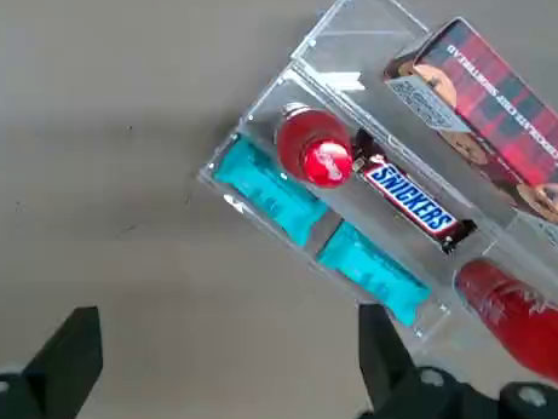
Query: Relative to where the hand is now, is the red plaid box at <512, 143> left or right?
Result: right
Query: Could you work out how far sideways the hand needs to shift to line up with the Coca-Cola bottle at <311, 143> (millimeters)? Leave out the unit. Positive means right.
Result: 37
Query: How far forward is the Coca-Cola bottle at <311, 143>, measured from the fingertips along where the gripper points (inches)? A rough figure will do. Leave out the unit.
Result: 4
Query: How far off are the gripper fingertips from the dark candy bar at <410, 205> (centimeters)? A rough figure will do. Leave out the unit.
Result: 30
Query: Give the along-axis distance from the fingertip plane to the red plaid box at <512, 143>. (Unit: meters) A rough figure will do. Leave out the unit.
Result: 0.13
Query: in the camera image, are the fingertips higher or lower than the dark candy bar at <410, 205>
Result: lower
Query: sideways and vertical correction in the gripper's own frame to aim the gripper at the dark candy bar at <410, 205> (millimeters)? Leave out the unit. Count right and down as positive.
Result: (144, 29)
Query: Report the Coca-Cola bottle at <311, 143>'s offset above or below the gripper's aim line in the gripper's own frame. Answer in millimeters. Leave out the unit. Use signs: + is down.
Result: -44
